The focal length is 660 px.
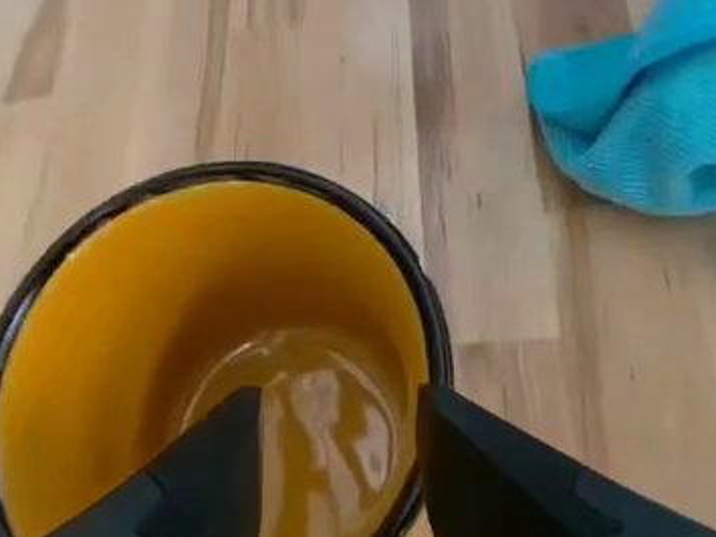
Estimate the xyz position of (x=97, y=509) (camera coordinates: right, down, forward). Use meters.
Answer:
(-0.026, 0.024, 0.061)

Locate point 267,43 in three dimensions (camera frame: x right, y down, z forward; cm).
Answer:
(-4.4, -10.8, 31.7)

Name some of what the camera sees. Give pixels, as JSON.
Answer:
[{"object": "amber-yellow mug", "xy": [212, 390]}]

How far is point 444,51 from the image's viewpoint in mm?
295

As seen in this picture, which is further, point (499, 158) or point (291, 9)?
point (291, 9)

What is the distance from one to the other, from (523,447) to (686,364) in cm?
16.5

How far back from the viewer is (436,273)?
0.251 m

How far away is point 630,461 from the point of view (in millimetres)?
214

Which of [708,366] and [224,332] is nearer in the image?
[224,332]

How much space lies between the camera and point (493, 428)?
0.293ft

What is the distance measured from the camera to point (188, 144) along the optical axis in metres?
0.298

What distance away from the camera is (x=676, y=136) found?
211 millimetres

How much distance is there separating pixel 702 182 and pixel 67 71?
0.294 m

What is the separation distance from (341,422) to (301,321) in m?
0.033

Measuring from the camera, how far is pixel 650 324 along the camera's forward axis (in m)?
0.232

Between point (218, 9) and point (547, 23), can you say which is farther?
point (218, 9)

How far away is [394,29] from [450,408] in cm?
24.7

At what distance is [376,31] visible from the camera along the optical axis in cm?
30.8
